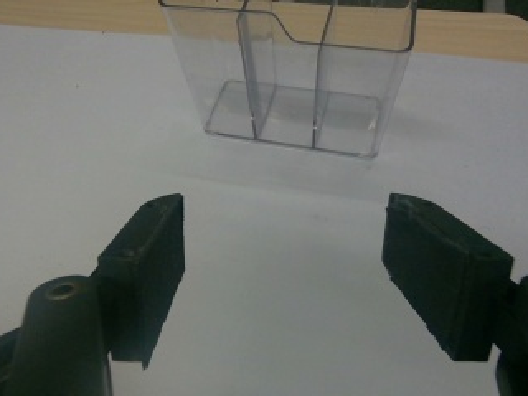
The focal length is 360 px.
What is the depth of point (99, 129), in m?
0.286
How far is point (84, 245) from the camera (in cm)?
23.4
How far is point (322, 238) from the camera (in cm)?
21.9
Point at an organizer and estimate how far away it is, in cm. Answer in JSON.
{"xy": [294, 65], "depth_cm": 18.9}
